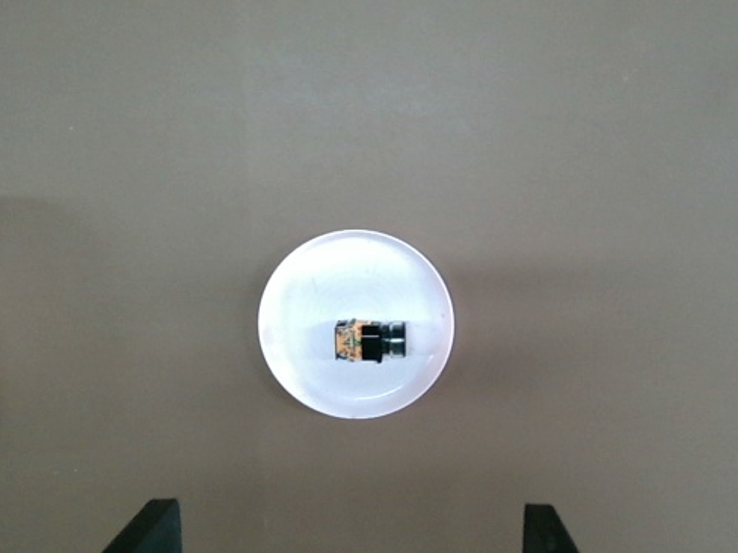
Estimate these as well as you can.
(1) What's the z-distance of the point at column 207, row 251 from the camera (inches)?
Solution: 22.2
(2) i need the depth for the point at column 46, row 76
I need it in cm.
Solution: 54.3
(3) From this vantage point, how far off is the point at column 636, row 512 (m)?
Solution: 0.600
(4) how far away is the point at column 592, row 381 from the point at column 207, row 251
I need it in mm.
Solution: 402
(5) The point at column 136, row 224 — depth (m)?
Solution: 0.562
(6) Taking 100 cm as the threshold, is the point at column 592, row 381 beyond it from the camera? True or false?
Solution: false
